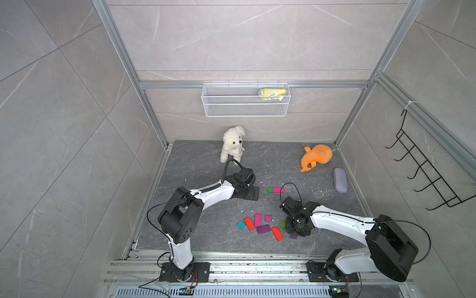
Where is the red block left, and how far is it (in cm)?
(251, 225), 87.4 cm
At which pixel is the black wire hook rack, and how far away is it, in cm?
(406, 144), 76.0 cm
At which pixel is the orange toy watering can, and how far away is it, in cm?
(321, 154), 107.4 cm
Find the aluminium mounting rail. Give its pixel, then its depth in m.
(231, 276), 0.743 m
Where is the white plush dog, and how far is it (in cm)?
(232, 137), 98.2 cm
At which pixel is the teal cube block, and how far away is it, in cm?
(241, 225), 86.9 cm
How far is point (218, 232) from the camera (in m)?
0.861
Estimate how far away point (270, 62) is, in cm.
86.5
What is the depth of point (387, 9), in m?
0.717
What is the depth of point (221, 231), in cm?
86.2
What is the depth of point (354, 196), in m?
0.986
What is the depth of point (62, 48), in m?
0.560
